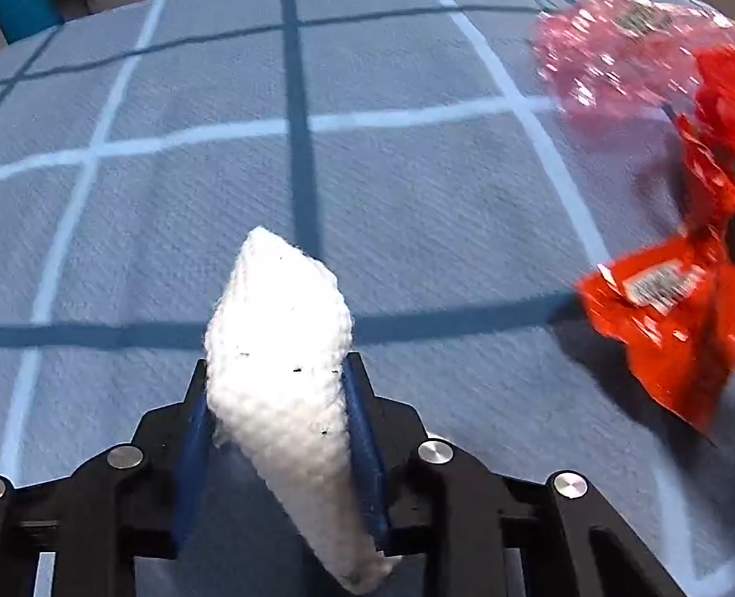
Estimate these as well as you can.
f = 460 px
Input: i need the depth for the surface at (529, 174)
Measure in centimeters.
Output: 17.6 cm
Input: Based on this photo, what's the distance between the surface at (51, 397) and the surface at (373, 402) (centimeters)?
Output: 11.0 cm
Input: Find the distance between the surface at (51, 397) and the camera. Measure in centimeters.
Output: 12.6 cm
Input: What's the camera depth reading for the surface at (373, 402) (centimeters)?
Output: 9.9 cm
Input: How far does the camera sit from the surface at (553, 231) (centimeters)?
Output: 16.1 cm
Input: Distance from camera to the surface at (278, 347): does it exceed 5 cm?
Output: Yes
